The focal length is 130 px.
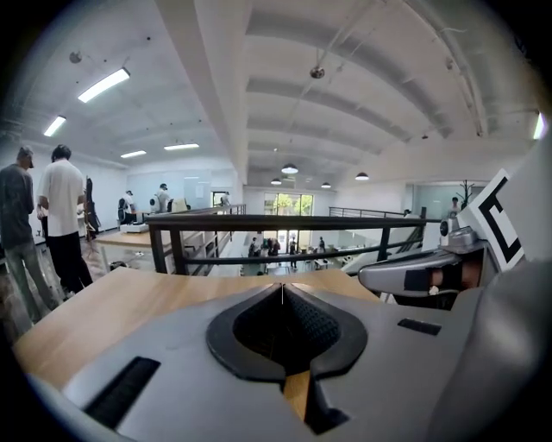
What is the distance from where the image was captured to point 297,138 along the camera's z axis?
4.225 metres

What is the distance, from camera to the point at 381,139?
3708 millimetres

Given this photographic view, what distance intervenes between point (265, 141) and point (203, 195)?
9.885 ft

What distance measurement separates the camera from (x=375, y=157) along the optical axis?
15.546 feet

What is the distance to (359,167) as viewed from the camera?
5527 millimetres

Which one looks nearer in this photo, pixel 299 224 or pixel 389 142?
pixel 299 224

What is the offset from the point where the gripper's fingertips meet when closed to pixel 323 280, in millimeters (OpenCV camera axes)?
(187, 217, 414)

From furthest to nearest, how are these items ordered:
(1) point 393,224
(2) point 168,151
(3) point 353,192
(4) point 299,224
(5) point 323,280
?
1. (3) point 353,192
2. (2) point 168,151
3. (1) point 393,224
4. (4) point 299,224
5. (5) point 323,280

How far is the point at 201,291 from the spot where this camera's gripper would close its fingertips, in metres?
0.467

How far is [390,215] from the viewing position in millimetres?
4380

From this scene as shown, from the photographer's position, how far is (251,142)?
4.530 metres

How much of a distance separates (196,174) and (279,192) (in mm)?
3740

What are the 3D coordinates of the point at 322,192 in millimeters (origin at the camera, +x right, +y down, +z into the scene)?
(2268, -1429, 6659)

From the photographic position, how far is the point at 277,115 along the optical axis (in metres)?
3.236

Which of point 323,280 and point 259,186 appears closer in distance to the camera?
point 323,280

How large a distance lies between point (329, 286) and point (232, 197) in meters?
4.910

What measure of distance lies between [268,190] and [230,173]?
6.973 feet

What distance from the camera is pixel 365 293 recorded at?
0.416 metres

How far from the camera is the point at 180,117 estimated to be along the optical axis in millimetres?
2741

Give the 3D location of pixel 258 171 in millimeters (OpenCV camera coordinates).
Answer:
(-996, -2280, 5996)

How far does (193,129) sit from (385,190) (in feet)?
24.976

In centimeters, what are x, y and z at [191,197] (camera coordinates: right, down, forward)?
(-312.9, -77.6, 411.0)

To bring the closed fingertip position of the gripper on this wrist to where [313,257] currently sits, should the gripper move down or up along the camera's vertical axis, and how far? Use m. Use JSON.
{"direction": "down", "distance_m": 0.168}

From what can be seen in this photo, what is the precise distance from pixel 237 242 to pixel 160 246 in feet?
8.647

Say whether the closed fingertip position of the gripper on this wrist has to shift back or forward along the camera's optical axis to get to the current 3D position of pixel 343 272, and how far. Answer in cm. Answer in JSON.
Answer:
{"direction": "forward", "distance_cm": 47.8}

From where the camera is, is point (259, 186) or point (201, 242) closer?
point (201, 242)

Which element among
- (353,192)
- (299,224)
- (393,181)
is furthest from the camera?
(353,192)
